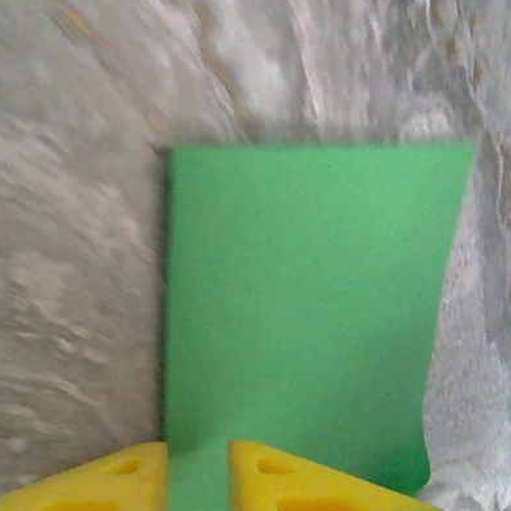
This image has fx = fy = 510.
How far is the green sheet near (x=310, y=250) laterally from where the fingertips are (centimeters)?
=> 2.4 right
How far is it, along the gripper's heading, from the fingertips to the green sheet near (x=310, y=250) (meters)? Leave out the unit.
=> 0.031
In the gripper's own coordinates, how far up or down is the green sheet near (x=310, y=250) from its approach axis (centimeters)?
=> 3.1 up
